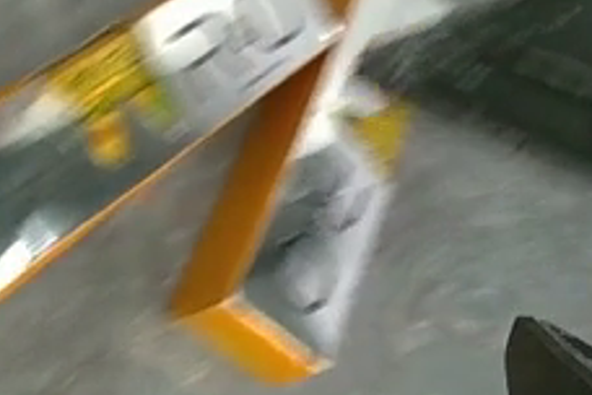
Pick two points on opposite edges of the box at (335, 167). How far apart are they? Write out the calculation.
Real span ≈ 6.0 cm
Edge pixels: (251, 129), (390, 192)
Span in the image = sqrt((390 - 251)^2 + (192 - 129)^2) = 153 px
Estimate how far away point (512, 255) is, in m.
0.50
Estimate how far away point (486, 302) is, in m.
0.48
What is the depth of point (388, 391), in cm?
43.0
